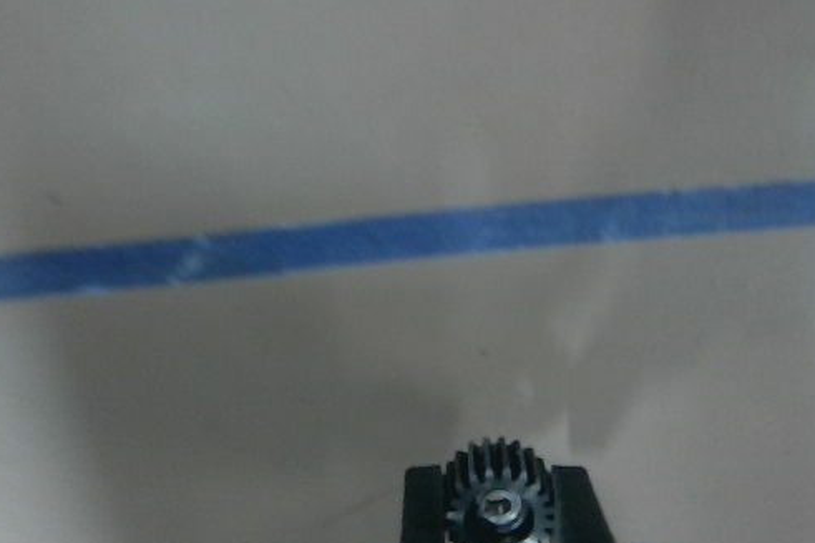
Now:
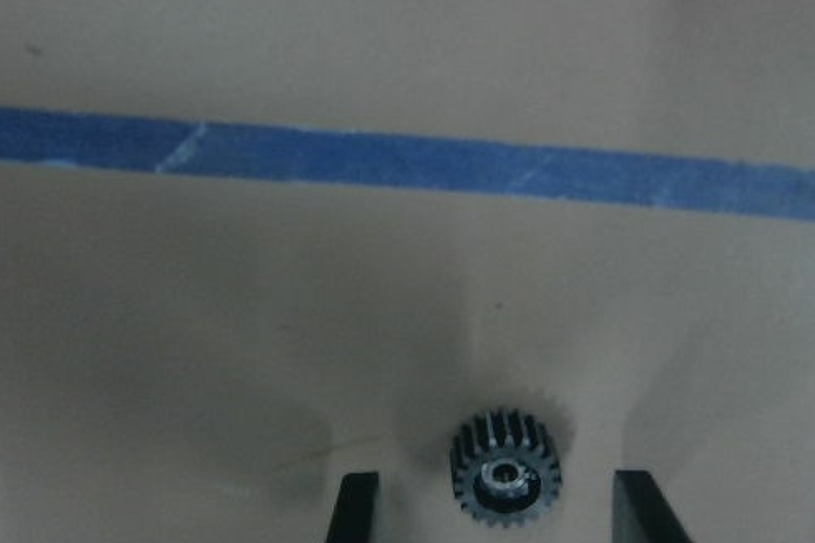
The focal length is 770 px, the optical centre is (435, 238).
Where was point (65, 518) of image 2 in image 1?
out of view
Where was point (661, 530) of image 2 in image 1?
on the gripper
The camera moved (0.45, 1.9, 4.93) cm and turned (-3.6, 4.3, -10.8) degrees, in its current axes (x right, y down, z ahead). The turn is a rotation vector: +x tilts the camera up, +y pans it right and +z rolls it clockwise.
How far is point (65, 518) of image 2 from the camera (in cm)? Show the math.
Same point in image 1: out of view, so can't triangulate
Estimated depth: about 16.3 cm
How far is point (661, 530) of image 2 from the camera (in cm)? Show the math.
Same point in image 1: it moves with the camera, so can't triangulate
Estimated depth: about 12.9 cm
